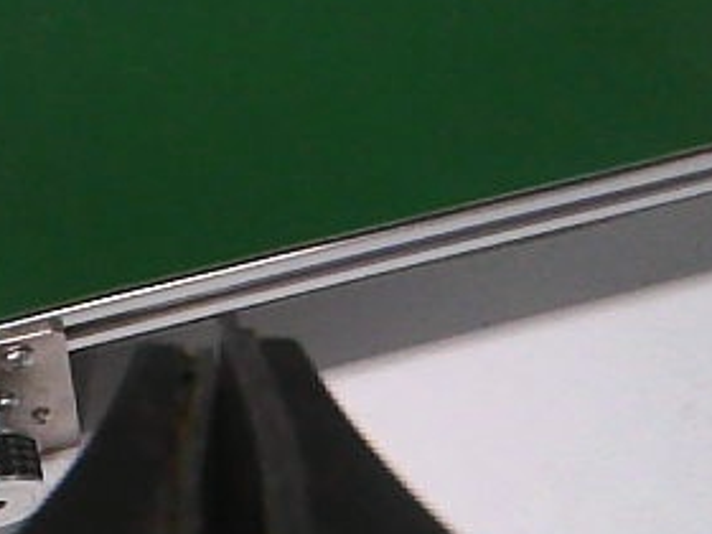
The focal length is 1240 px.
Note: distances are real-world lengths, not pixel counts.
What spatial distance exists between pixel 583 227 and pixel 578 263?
44 millimetres

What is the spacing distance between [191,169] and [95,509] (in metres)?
0.238

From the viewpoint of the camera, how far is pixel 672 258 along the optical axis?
1.316 ft

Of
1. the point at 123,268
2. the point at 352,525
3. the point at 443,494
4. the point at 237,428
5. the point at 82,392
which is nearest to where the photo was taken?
the point at 352,525

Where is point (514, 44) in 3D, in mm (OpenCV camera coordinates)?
(44, -62, 350)

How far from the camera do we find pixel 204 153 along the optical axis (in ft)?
1.063

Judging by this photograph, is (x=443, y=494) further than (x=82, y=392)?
Yes

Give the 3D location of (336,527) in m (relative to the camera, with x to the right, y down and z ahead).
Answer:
(-0.001, 0.017, 0.086)

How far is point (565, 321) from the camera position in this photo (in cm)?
38.9

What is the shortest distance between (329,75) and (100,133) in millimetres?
65

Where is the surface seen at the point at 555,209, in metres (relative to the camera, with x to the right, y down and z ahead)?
(0.051, -0.015, 0.333)

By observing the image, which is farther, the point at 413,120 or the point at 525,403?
the point at 525,403

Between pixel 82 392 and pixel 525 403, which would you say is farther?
pixel 525 403

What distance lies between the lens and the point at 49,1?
13.63 inches

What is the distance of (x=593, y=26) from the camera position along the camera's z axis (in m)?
0.356

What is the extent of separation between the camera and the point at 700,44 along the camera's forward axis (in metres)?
0.355

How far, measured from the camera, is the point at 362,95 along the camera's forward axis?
1.107 ft

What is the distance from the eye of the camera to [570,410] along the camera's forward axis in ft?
1.225

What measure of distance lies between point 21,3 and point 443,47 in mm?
121

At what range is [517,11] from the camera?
1.170 ft

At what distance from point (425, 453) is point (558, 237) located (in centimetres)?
7.4

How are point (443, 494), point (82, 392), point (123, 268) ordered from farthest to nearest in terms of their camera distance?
1. point (443, 494)
2. point (82, 392)
3. point (123, 268)

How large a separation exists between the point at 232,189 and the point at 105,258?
3.8cm
